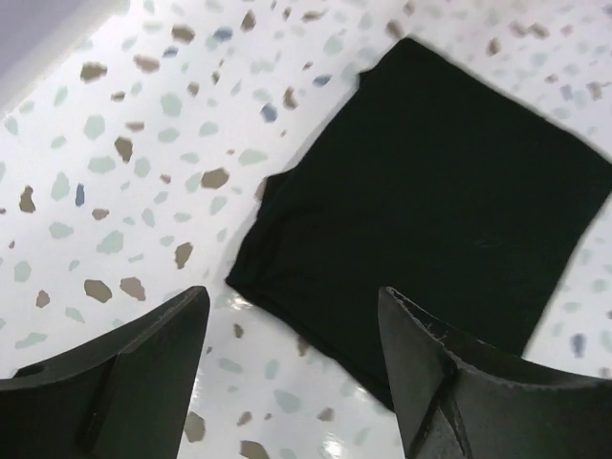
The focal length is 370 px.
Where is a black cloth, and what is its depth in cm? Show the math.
Location: (438, 191)
Endpoints: (299, 163), (542, 308)
Size in pixels = sqrt((542 - 299)^2 + (308 - 163)^2) = 283 px
Real size ≈ 22.8 cm
Distance from the camera = focal length * real size / size in pixels = 370 * 22.8 / 283 = 29.8 cm
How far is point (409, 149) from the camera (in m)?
0.307
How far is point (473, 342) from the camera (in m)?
0.090
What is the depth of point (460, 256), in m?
0.295
